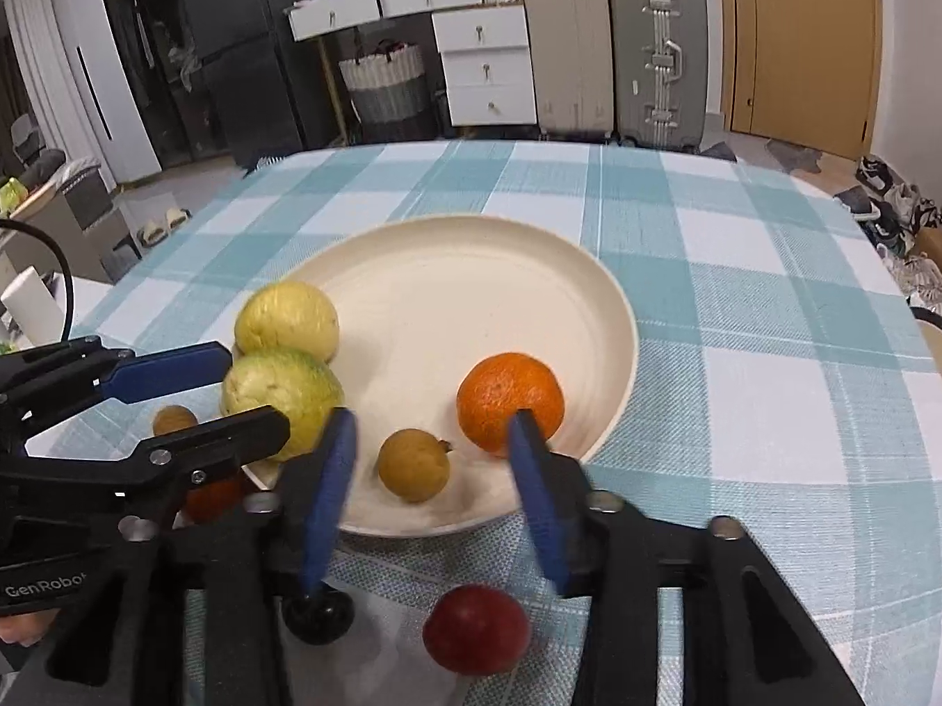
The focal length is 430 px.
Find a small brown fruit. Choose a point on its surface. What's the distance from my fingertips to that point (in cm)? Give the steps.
Where the fingertips would meet: pixel (435, 434), depth ~ 12.9 cm
Small brown fruit: pixel (413, 464), depth ~ 16.0 cm
Ahead = object depth - fingertip depth = 16.0 - 12.9 = 3.1 cm
Right of the fingertips ~ -0.8 cm
Down from the fingertips ~ 2.1 cm
Distance = sqrt(ahead**2 + right**2 + down**2) = sqrt(3.1**2 + (-0.8)**2 + 2.1**2) = 3.8 cm
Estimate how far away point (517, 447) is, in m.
0.11
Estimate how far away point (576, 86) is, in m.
1.49
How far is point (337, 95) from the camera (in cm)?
197.7
